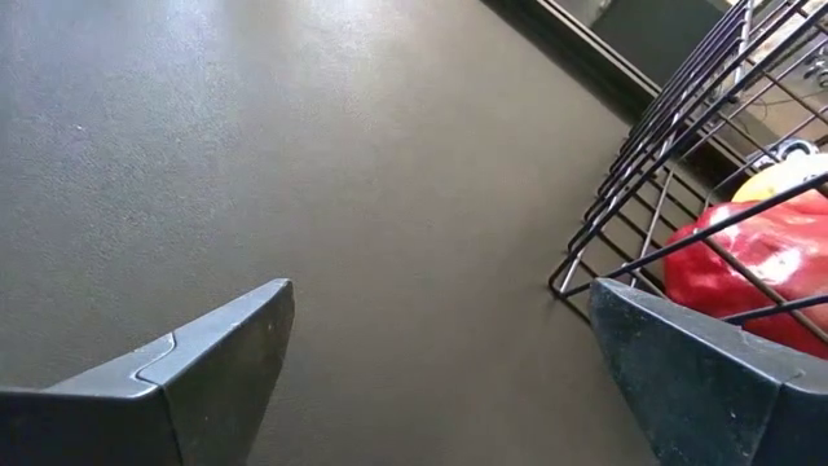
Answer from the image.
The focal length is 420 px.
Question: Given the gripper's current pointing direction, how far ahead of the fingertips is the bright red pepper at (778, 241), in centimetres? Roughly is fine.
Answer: 4 centimetres in the pointing direction.

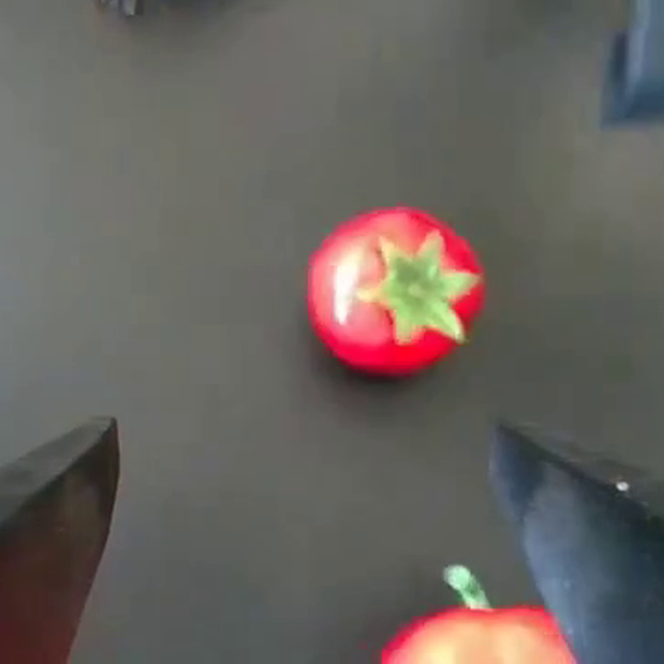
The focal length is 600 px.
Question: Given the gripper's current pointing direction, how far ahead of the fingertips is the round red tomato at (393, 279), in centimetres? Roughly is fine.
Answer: 12 centimetres in the pointing direction.

